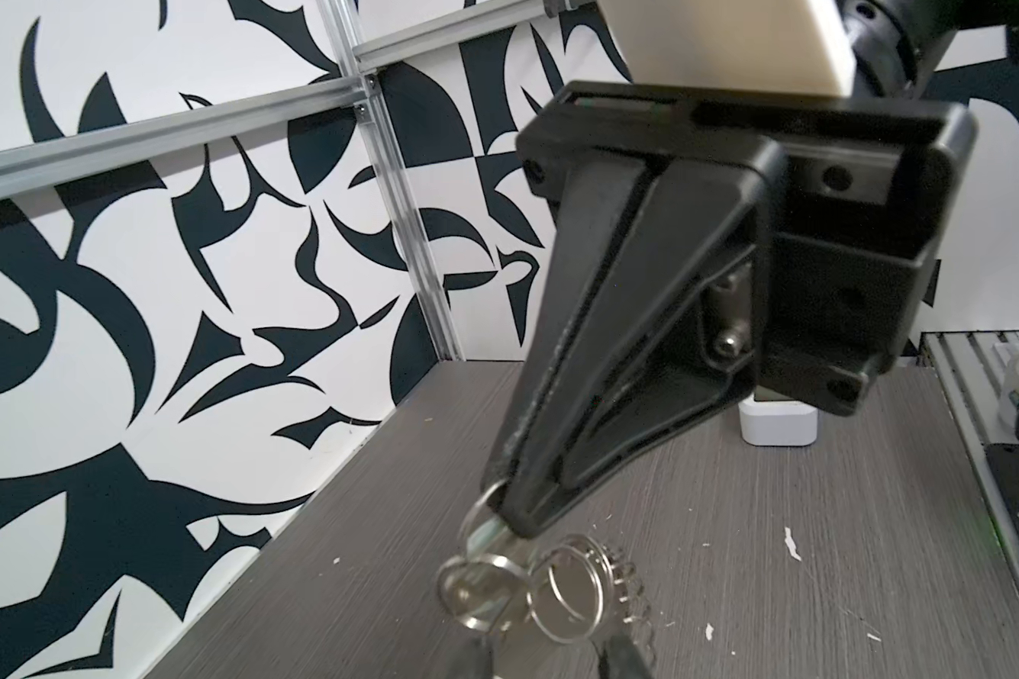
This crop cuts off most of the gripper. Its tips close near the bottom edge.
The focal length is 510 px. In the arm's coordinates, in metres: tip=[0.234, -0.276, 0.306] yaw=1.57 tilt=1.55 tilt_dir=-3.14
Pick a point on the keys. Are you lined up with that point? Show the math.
Keys: at (477, 584)
Where the gripper would land if it went straight down: below the image
Gap right in the image ≈ -0.013 m
Gap up in the image ≈ 0.019 m
Image right, in the arm's axes = (cos(yaw), sin(yaw)) = (cos(1.57), sin(1.57)) = (0.001, 1.000)
Image up, in the arm's axes = (-sin(yaw), cos(yaw)) = (-1.000, 0.001)
Move = gap right * image right + gap up * image up = -0.013 * (0.001, 1.000) + 0.019 * (-1.000, 0.001) = (-0.019, -0.013) m
Target = tip + move = (0.234, -0.276) + (-0.019, -0.013) = (0.215, -0.289) m
Length of the move = sqrt((-0.019)^2 + (-0.013)^2) = 0.023 m
Lined up (within 0.02 m)? 0.023 >= 0.02, so no
